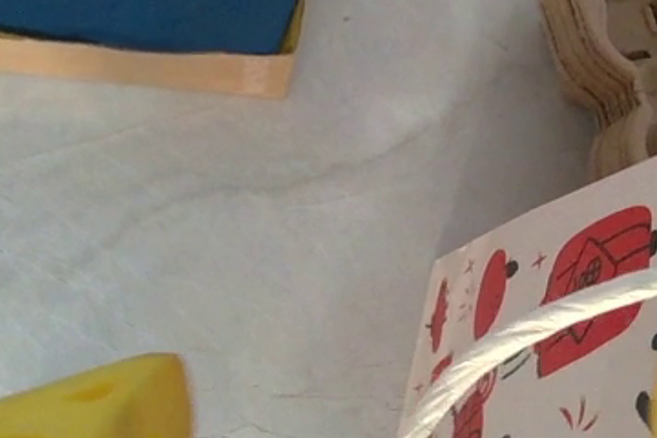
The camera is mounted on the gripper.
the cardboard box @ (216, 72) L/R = left
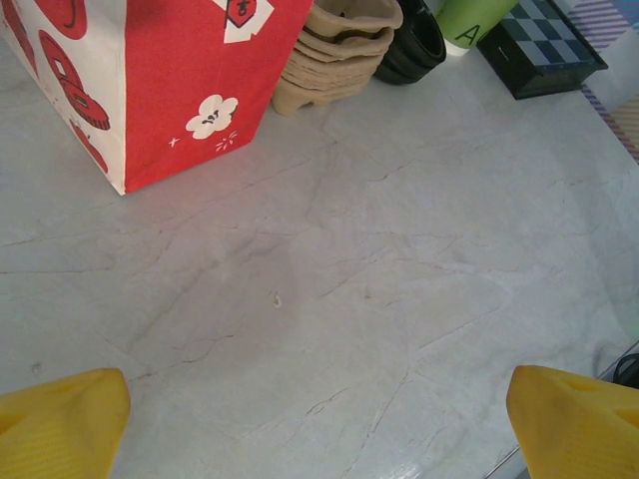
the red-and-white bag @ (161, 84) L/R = left
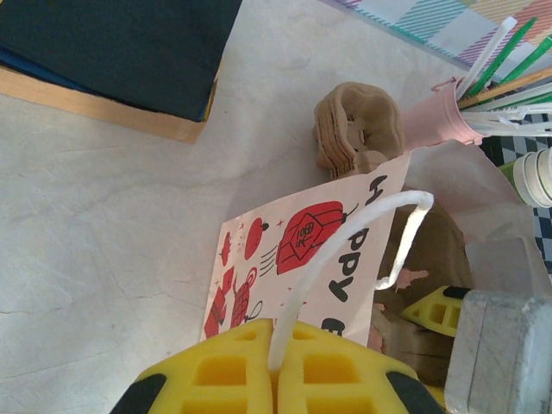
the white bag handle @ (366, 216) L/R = right
